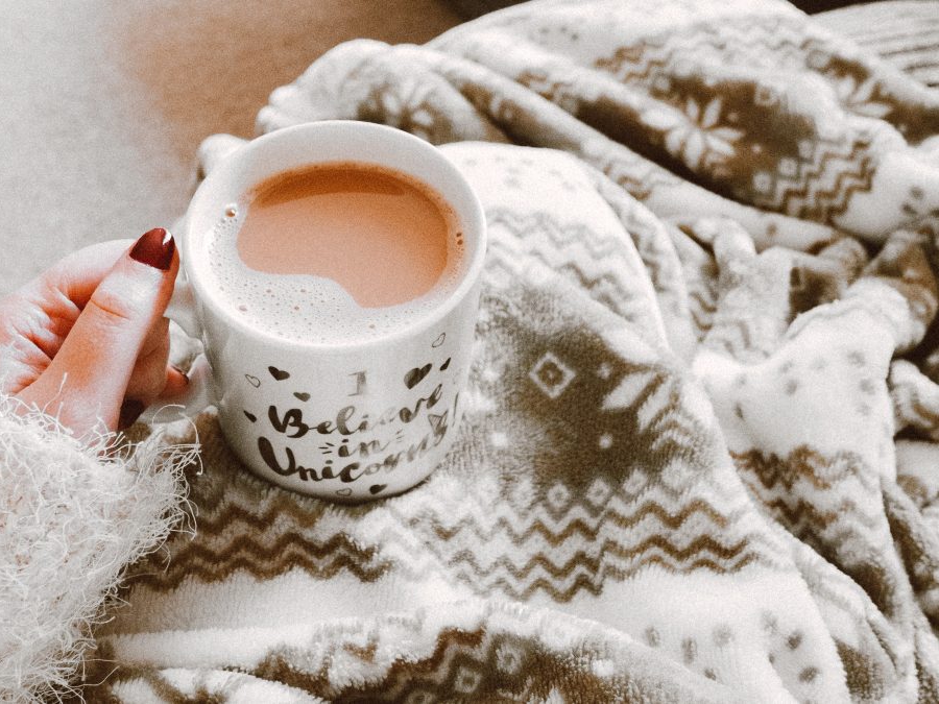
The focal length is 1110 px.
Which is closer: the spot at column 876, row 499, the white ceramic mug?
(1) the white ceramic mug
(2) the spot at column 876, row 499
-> 1
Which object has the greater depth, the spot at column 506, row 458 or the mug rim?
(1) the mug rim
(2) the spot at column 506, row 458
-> 2
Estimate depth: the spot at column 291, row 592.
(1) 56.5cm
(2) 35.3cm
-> 2
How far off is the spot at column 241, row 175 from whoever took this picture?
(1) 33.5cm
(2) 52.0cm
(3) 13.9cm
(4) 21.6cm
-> 1
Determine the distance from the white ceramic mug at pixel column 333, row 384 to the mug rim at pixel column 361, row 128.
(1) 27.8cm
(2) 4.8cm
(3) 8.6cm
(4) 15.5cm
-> 3
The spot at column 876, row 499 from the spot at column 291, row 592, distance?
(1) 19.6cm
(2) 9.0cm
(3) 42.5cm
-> 1
